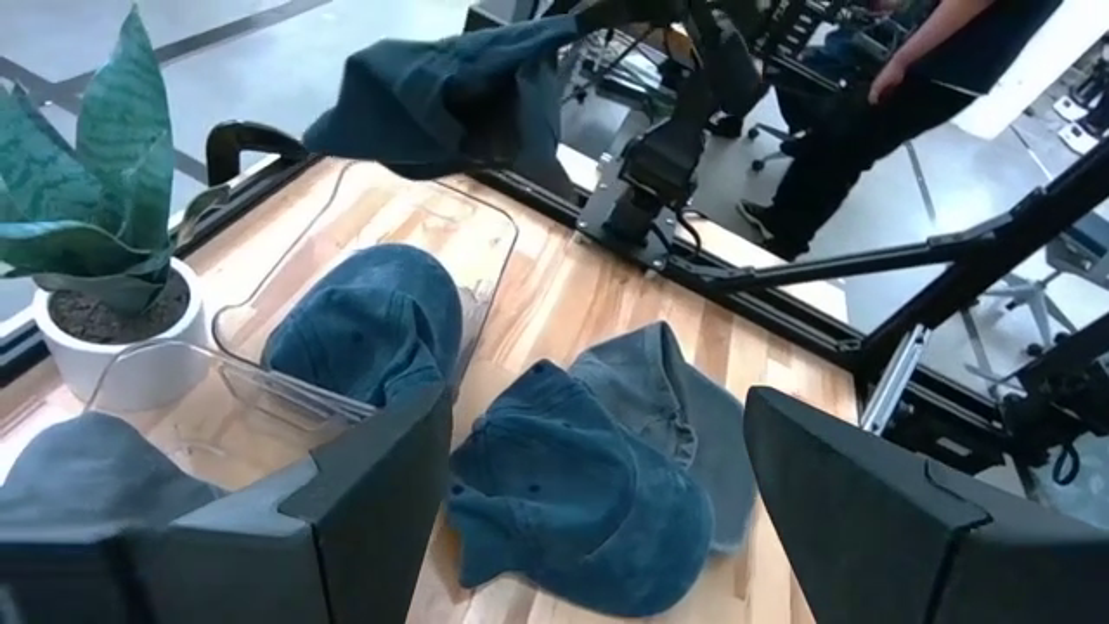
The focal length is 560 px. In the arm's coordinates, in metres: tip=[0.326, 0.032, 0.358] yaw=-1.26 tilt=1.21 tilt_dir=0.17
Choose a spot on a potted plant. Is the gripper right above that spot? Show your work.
Potted plant: at (87, 241)
Going straight down, the gripper lands: below the picture
Offset right in the picture ≈ -0.213 m
Offset up in the picture ≈ 0.171 m
Picture right, in the arm's axes = (cos(yaw), sin(yaw)) = (cos(-1.26), sin(-1.26)) = (0.306, -0.952)
Picture up, in the arm's axes = (-sin(yaw), cos(yaw)) = (0.952, 0.306)
Move = offset right · picture right + offset up · picture up = -0.213 · (0.306, -0.952) + 0.171 · (0.952, 0.306) = (0.098, 0.255) m
Target = tip + move = (0.326, 0.032) + (0.098, 0.255) = (0.424, 0.287) m
Length of the move = √(0.098² + 0.255²) = 0.273 m
Lined up (within 0.02 m)? 0.273 ≥ 0.02, so no
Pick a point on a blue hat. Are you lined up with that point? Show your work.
Blue hat: at (364, 340)
Going straight down, the gripper lands: below the picture
Offset right in the picture ≈ -0.076 m
Offset up in the picture ≈ 0.252 m
Picture right, in the arm's axes = (cos(yaw), sin(yaw)) = (cos(-1.26), sin(-1.26)) = (0.306, -0.952)
Picture up, in the arm's axes = (-sin(yaw), cos(yaw)) = (0.952, 0.306)
Move = offset right · picture right + offset up · picture up = -0.076 · (0.306, -0.952) + 0.252 · (0.952, 0.306) = (0.217, 0.149) m
Target = tip + move = (0.326, 0.032) + (0.217, 0.149) = (0.543, 0.181) m
Length of the move = √(0.217² + 0.149²) = 0.263 m
Lined up (within 0.02 m)? 0.263 ≥ 0.02, so no
